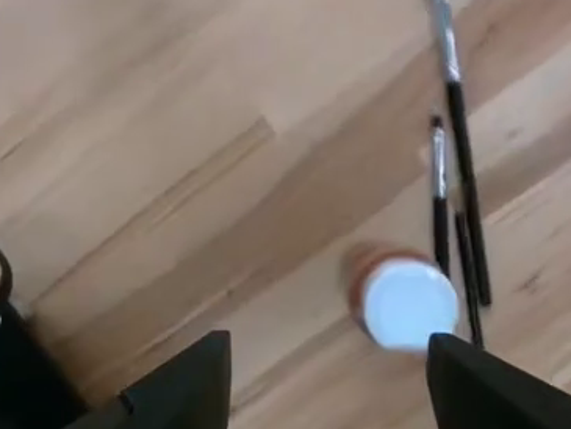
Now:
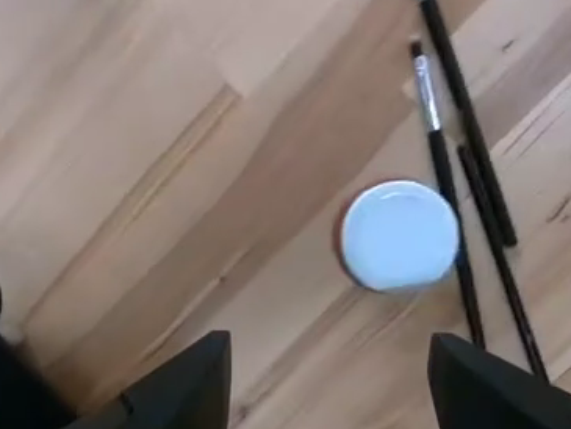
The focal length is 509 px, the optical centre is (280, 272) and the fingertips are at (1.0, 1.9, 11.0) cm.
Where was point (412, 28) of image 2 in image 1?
[435, 103]
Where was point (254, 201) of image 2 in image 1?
[271, 227]
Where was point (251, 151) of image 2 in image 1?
[275, 181]
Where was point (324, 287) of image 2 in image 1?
[321, 313]
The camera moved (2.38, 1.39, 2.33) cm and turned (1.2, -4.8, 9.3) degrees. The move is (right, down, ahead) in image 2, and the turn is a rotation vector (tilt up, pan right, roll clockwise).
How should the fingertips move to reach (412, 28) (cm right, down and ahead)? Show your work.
Same point in image 1: (435, 103)
Lens distortion: small
Corrected for the turn = (435, 103) rotated by (-1.2, 4.8, -9.3) degrees = (452, 84)
Shift in y = 84 − 28 = 56 px
Pixels from centre = 84 − 272 = -188 px
Depth = (focal length × move down − pixels from centre × move ahead) ÷ shift = (509 × 1.39 − (-188) × 2.33) ÷ 56 = (707.51 − (-438.04)) ÷ 56 = 1145.55 ÷ 56 = 20.5 cm
Right of the camera = (x − centre x) × depth ÷ focal length = (412 − 280) × 20.5 ÷ 509 = 5.3 cm
Down from the camera = (y − centre y) × depth ÷ focal length = (28 − 272) × 20.5 ÷ 509 = -9.8 cm
Offset = (right, down, depth) − fingertips = (5.3, -9.8, 20.5) − (1.0, 1.9, 11.0) = (4.3, -11.7, 9.5) cm
Is that point where the fingertips would close? no
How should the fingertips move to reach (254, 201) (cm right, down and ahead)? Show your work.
Same point in image 1: (271, 227)
Lens distortion: small
Corrected for the turn = (271, 227) rotated by (-1.2, 4.8, -9.3) degrees = (307, 236)
Shift in x = 307 − 254 = 53 px
Pixels from centre = 307 − 280 = 27 px
Depth = (focal length × move right − pixels from centre × move ahead) ÷ shift = (509 × 2.38 − 27 × 2.33) ÷ 53 = (1211.42 − 62.91) ÷ 53 = 1148.51 ÷ 53 = 21.7 cm
Right of the camera = (x − centre x) × depth ÷ focal length = (254 − 280) × 21.7 ÷ 509 = -1.1 cm
Down from the camera = (y − centre y) × depth ÷ focal length = (201 − 272) × 21.7 ÷ 509 = -3.0 cm
Offset = (right, down, depth) − fingertips = (-1.1, -3.0, 21.7) − (1.0, 1.9, 11.0) = (-2.1, -4.9, 10.7) cm
Is that point where the fingertips would close? no
